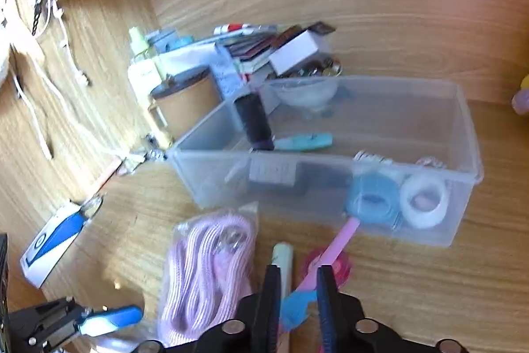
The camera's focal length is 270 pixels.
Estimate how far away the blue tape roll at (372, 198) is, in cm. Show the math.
True size ~ 3.6 cm
Opposite edges: (348, 194), (399, 201)
Size in pixels = sqrt((399 - 348)**2 + (201 - 194)**2) = 51 px
Distance = focal length * true size / size in pixels = 270 * 3.6 / 51 = 19.1 cm
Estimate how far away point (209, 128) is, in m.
0.276
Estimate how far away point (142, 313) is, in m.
0.198
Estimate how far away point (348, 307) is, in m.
0.091
